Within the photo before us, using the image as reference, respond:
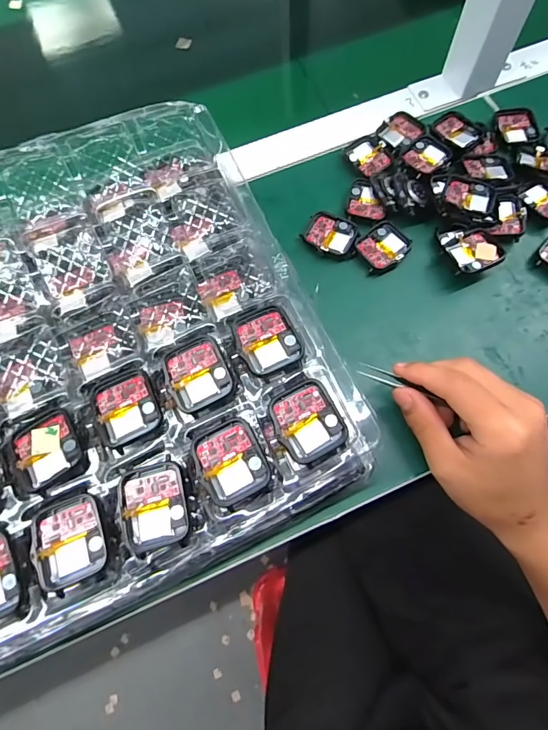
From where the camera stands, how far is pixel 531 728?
13.85 inches

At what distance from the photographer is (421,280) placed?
0.355 m

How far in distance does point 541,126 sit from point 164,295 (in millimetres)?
385

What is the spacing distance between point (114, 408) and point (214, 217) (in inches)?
5.75

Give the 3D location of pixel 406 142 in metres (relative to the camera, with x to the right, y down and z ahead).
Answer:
(0.127, -0.215, 0.385)

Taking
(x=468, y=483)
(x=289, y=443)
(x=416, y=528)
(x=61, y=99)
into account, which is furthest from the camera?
(x=61, y=99)

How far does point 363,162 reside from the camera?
0.383 m

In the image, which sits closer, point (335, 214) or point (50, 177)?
point (50, 177)

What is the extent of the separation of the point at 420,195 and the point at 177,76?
15.71 inches

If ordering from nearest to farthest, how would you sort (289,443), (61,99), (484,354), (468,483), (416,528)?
(289,443) < (468,483) < (484,354) < (416,528) < (61,99)

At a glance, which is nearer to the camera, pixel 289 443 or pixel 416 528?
pixel 289 443

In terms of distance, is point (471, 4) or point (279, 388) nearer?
point (279, 388)

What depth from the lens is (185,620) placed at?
0.938 metres

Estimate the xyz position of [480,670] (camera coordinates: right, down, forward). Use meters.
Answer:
(0.168, 0.245, 0.366)

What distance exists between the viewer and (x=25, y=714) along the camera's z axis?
2.934 feet

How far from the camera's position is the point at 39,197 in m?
0.287

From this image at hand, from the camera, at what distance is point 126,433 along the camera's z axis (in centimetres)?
26.1

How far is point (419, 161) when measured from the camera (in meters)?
0.367

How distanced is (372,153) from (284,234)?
0.119 meters

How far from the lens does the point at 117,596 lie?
0.852 feet

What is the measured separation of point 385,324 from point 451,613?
247 millimetres

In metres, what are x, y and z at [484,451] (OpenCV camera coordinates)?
(0.130, 0.052, 0.264)

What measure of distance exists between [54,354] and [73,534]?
11.1cm
